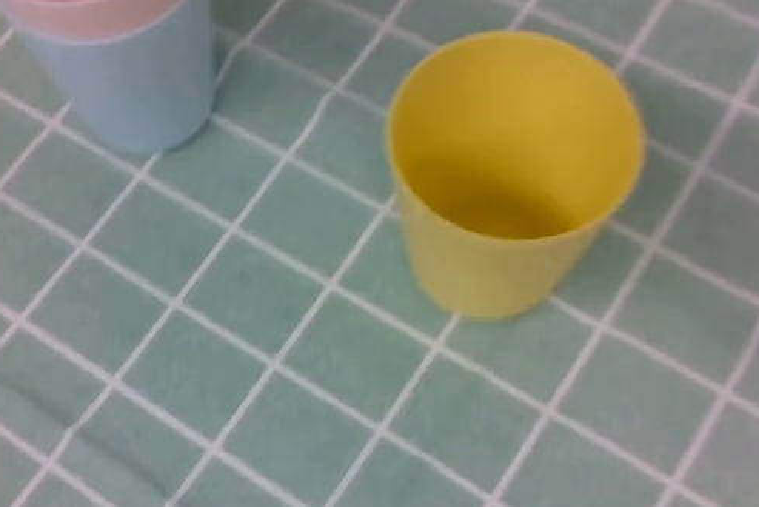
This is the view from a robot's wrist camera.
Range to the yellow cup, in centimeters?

~35.0 cm

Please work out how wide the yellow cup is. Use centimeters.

~7.8 cm

